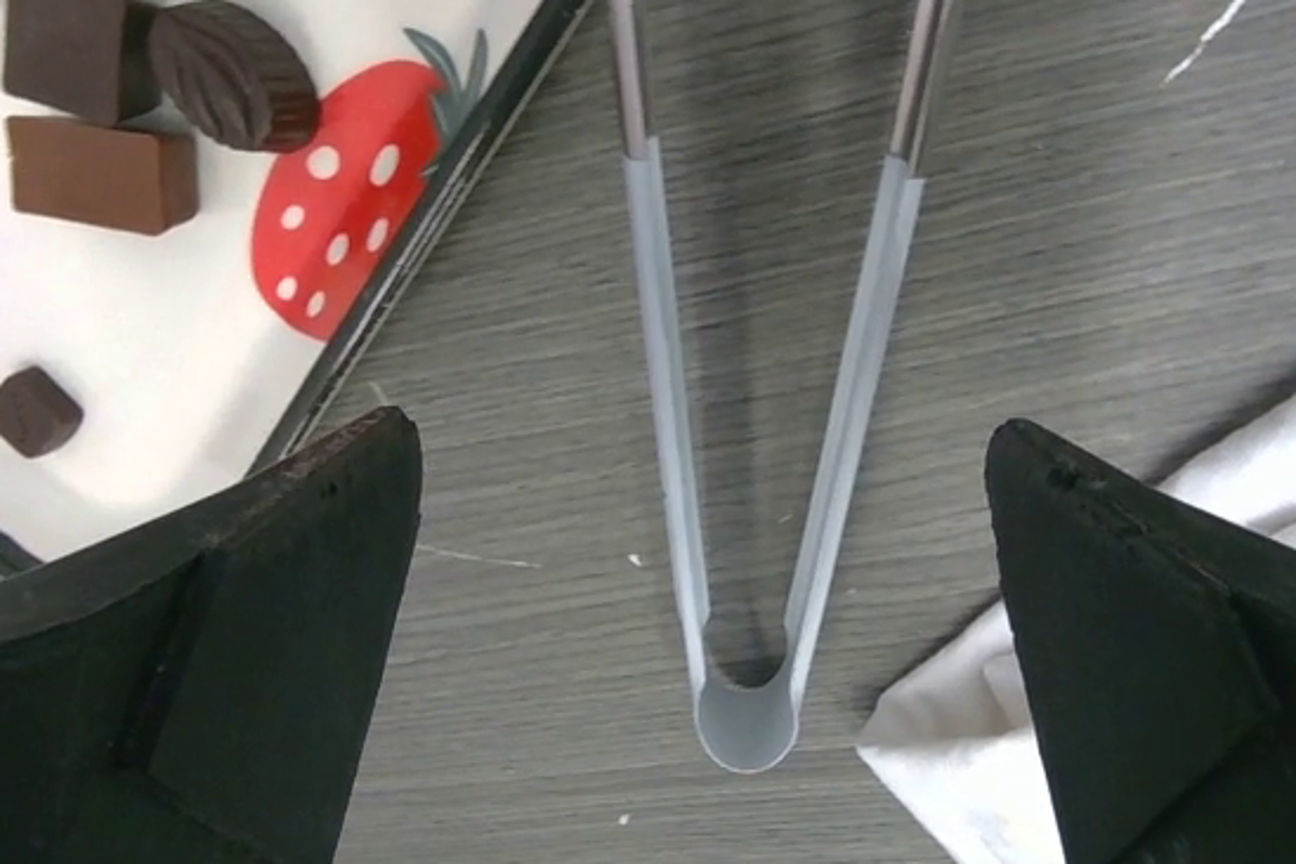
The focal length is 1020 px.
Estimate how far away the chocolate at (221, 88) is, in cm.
20.4
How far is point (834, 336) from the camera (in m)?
0.21
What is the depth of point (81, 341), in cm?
24.3
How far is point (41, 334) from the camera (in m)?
0.24
